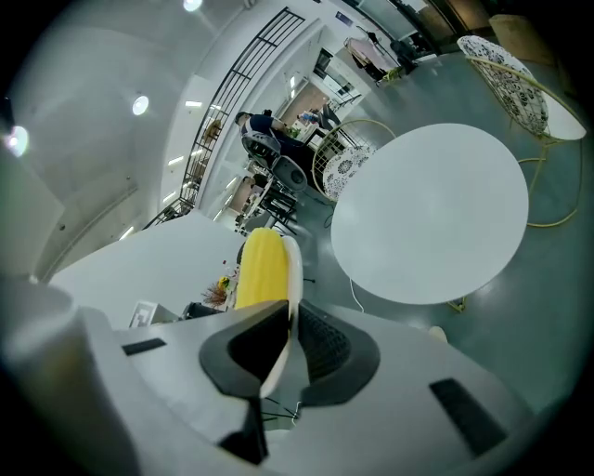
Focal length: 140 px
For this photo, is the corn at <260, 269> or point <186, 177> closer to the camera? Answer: the corn at <260, 269>
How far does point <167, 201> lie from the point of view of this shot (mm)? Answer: 4364 millimetres
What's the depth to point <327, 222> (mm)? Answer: 1777 millimetres
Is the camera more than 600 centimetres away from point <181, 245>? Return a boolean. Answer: false
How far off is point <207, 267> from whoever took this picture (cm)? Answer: 249.6 centimetres
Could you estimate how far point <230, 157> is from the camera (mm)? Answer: 4212 millimetres
